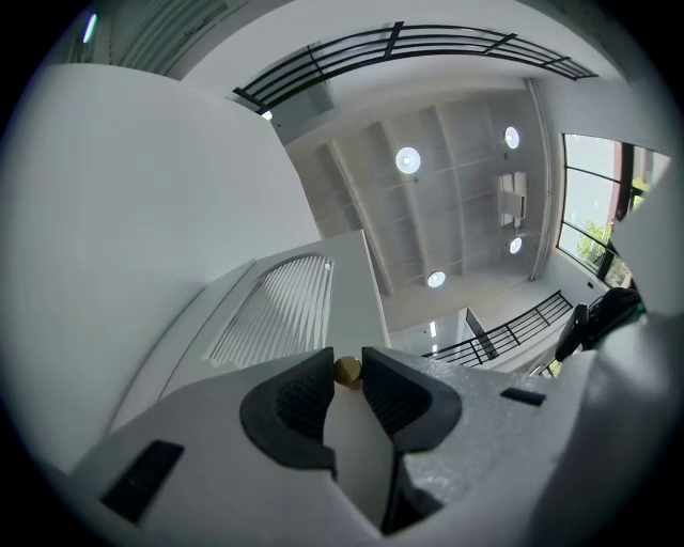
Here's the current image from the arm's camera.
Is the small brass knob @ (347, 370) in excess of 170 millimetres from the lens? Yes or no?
no
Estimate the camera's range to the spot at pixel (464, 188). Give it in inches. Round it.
In camera coordinates, the spot at pixel (464, 188) has a depth of 142 inches.
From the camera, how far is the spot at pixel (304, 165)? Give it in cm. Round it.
In camera coordinates, the spot at pixel (304, 165) has a depth of 377 centimetres.
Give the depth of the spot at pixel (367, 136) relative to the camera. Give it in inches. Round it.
The range from the camera to the spot at pixel (367, 136) is 130 inches.
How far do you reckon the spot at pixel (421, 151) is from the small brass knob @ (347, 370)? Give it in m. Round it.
The spot at pixel (421, 151) and the small brass knob @ (347, 370) are 4.82 metres apart.
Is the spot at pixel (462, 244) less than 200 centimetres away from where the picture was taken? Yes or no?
no
